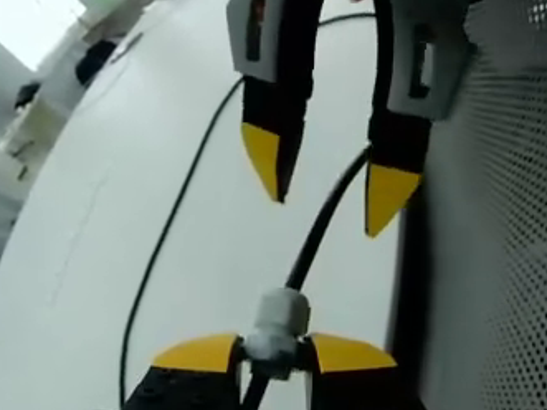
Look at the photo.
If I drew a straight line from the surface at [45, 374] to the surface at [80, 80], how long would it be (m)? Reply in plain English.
The distance of the surface at [45, 374] from the surface at [80, 80] is about 1.372 m.

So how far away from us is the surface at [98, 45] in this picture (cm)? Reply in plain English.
Measured from the camera, the surface at [98, 45] is 138.4 cm away.

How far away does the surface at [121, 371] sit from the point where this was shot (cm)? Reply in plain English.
The camera sees the surface at [121, 371] at a depth of 35.8 cm.

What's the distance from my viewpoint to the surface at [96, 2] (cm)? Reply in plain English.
The surface at [96, 2] has a depth from the camera of 239.6 cm.

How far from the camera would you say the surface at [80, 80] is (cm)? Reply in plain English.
The depth of the surface at [80, 80] is 137.8 cm.

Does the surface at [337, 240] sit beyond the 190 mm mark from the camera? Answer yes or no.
Yes

